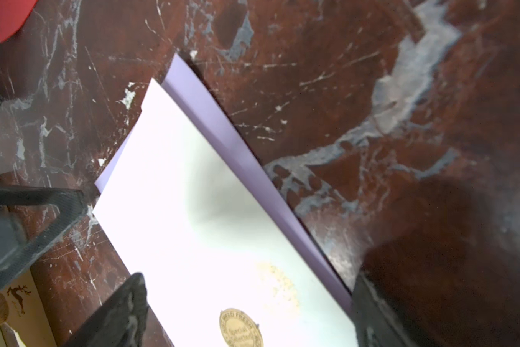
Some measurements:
### how far is the round gold seal off the gripper centerline, left or right? Report lengths in cm. Answer in JSON. Positive means left.
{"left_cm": 0.4}

### how far is the lavender sheet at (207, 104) off the gripper centerline, left or right? Report lengths in cm. Answer in JSON. Use signs: + is left.
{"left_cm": 1.9}

### Q: Based on the wrist camera image, which vertical direction must the end effector shift to point directly at the lavender sheet? Answer in JSON.
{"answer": "up"}

